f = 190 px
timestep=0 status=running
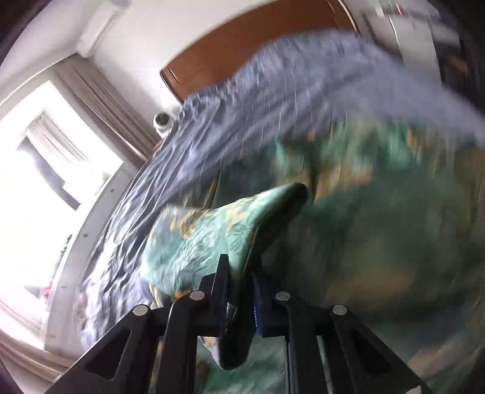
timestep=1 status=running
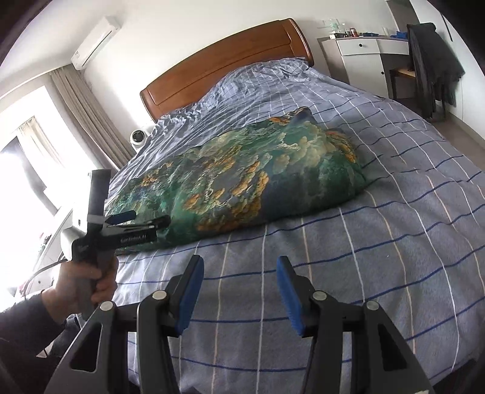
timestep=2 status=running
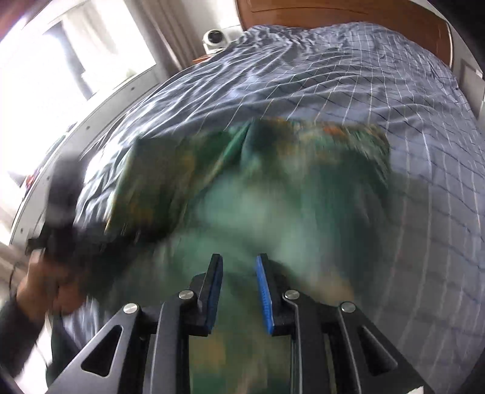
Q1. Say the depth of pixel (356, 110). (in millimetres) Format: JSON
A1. {"estimate_mm": 308}

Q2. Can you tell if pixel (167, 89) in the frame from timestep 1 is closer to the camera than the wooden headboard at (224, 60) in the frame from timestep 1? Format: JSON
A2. {"estimate": false}

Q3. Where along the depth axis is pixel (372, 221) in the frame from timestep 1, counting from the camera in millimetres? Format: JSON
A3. {"estimate_mm": 167}

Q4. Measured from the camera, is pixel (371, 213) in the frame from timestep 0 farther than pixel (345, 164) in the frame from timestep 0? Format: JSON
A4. {"estimate": false}

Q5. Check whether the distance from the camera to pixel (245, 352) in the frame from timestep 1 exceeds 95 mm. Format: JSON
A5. {"estimate": true}

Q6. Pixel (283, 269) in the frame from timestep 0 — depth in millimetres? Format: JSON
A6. {"estimate_mm": 192}

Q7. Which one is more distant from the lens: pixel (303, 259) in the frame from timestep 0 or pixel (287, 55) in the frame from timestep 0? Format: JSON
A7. {"estimate": "pixel (287, 55) in the frame from timestep 0"}

